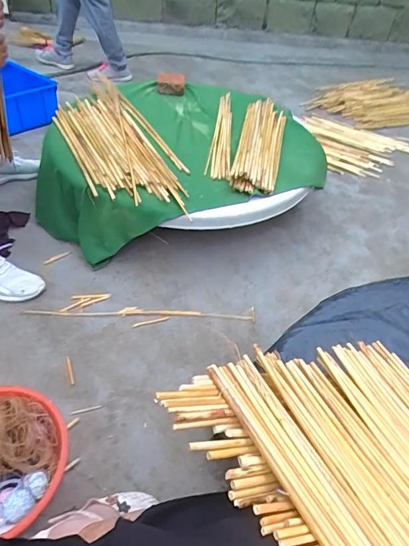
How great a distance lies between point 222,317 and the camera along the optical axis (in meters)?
1.106

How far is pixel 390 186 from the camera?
180.1 cm

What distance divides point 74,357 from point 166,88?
1203 millimetres

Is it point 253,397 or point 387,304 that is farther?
point 387,304

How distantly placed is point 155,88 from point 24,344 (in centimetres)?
119.1

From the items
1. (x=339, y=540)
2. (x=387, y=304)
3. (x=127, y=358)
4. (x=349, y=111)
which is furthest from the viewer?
(x=349, y=111)

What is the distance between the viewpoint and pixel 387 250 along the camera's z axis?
4.638 feet

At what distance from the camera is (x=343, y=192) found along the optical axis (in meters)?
1.709

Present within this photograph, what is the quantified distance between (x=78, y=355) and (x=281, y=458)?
0.667m

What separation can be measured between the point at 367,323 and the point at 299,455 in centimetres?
45.2

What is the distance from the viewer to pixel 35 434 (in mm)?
742

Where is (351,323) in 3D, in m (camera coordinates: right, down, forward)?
(0.297, 0.101, 0.826)

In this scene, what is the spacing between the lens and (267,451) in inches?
17.67

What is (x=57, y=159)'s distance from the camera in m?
1.204

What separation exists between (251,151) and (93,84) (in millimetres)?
1716

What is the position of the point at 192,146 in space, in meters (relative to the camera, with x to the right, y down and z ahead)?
(-0.043, -0.440, 1.422)

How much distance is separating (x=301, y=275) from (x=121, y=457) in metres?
0.758

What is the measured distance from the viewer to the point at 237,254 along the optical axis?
133.8 cm

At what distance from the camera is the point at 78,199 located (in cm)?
118.9

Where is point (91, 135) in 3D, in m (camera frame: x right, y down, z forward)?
(-0.377, -0.459, 1.363)

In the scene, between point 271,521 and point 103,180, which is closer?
point 271,521

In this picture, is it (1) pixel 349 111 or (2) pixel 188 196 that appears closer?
(2) pixel 188 196

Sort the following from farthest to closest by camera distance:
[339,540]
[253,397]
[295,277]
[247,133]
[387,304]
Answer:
[247,133]
[295,277]
[387,304]
[253,397]
[339,540]
